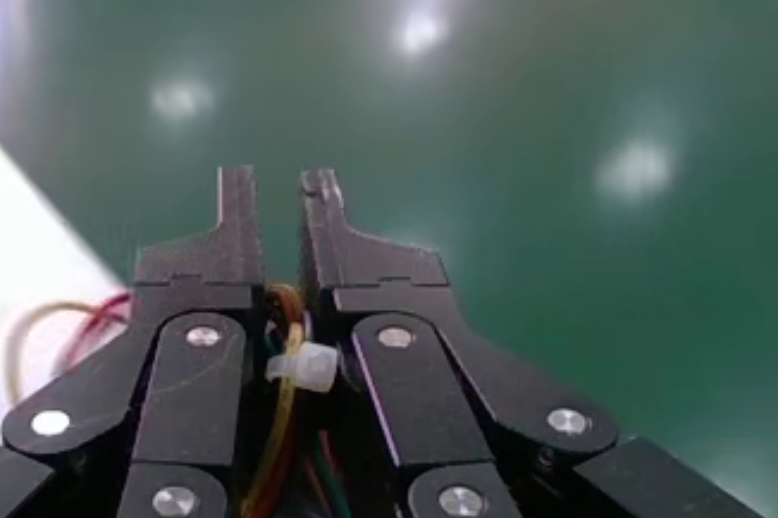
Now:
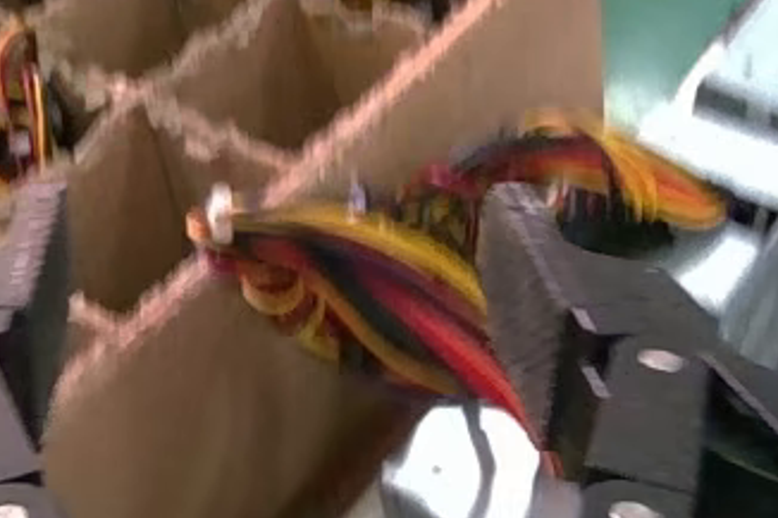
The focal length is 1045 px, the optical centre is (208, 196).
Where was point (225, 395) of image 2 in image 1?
out of view
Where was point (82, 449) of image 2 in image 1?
out of view
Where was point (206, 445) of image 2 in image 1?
out of view
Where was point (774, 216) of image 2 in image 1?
out of view
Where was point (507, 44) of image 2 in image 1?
out of view
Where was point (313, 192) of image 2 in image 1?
out of view
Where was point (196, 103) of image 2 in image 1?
out of view
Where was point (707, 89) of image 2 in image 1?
out of view
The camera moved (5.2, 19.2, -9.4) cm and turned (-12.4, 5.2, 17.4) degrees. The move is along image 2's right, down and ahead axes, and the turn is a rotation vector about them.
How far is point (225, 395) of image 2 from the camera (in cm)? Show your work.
Match in image 1: out of view, so can't triangulate
Estimated depth ≈ 37.8 cm
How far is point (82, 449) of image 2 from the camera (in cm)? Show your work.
Match in image 1: out of view, so can't triangulate
Estimated depth ≈ 33.5 cm
